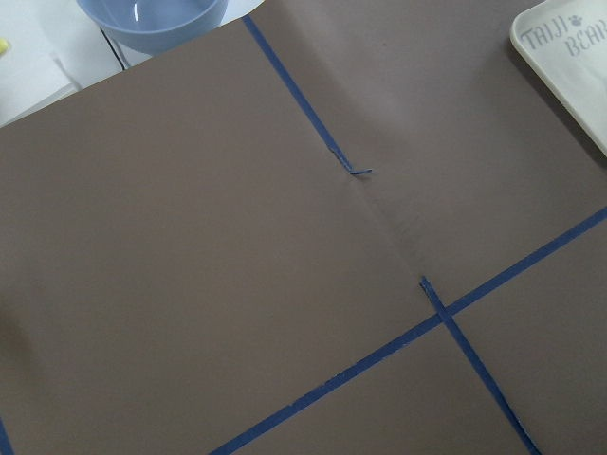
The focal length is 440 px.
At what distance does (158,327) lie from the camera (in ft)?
1.361

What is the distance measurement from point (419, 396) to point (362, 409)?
2.09 inches

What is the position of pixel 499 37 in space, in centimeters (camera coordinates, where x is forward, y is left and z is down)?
(50.9, -22.6, -22.3)

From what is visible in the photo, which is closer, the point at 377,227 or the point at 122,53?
the point at 377,227

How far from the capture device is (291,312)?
42.0cm

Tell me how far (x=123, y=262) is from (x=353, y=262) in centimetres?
22.5

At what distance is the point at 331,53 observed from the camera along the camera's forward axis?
50.1 centimetres

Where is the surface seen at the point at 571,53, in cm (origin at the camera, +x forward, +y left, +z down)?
(50.4, -30.7, -20.3)

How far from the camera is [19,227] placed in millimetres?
440

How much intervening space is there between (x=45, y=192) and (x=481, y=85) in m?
0.479

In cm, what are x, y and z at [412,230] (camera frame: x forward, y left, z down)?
(44.4, -10.9, 0.1)

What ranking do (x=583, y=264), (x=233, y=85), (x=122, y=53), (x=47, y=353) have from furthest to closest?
(x=122, y=53), (x=233, y=85), (x=583, y=264), (x=47, y=353)

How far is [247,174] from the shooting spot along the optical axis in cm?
45.8

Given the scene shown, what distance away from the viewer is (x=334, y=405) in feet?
1.305

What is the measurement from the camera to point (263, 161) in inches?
18.22

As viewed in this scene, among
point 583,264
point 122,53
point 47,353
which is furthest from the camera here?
point 122,53

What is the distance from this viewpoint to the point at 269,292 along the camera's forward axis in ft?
1.395

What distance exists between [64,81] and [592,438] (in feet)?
2.368

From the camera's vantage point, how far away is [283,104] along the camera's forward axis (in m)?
0.482

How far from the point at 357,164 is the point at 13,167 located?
35.8 centimetres

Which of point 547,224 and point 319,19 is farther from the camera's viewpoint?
point 319,19

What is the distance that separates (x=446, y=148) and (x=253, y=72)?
22.7 centimetres

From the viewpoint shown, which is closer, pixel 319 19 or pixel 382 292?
pixel 382 292
